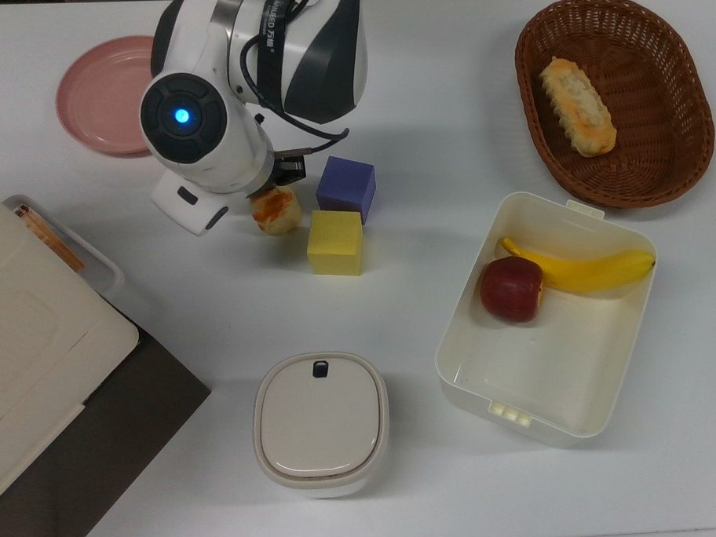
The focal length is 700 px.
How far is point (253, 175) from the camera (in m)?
0.68
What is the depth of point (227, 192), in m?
0.69
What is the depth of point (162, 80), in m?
0.56
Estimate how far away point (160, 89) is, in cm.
55.8
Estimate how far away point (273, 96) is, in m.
0.62
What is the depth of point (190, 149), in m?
0.56
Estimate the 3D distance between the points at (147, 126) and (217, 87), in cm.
6.4
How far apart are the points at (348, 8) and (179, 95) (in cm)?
16.4
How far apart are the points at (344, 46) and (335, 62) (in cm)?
1.7
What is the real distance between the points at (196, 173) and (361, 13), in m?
0.21
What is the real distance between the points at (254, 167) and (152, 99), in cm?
13.2
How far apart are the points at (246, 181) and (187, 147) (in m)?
0.12
